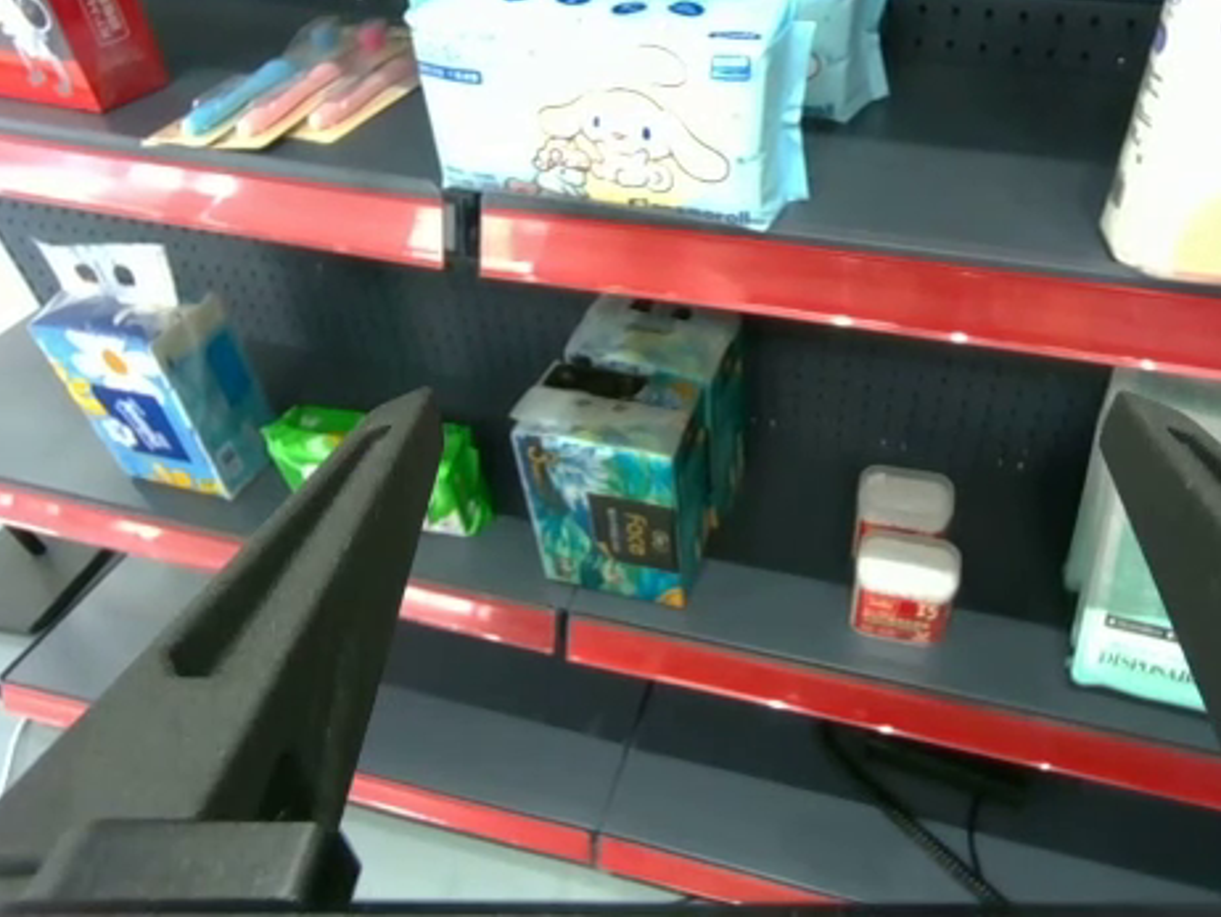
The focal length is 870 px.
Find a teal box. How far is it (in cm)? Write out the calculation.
Location: (611, 440)
Opposite edges: (521, 471), (705, 496)
Span in pixels = sqrt((705 - 521)**2 + (496 - 471)**2) = 186 px
Actual span ~ 15.1 cm
Depth = focal length * actual span / span in pixels = 870 * 15.1 / 186 = 70.6 cm
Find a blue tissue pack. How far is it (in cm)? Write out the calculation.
Location: (611, 88)
Opposite edges: (423, 84), (800, 115)
Span in pixels = sqrt((800 - 423)**2 + (115 - 84)**2) = 378 px
Actual span ~ 20.5 cm
Depth = focal length * actual span / span in pixels = 870 * 20.5 / 378 = 47.2 cm
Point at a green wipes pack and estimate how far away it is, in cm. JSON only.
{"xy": [305, 437], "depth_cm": 77.3}
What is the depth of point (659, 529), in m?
0.70
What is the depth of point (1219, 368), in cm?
44.0
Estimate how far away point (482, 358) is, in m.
0.94
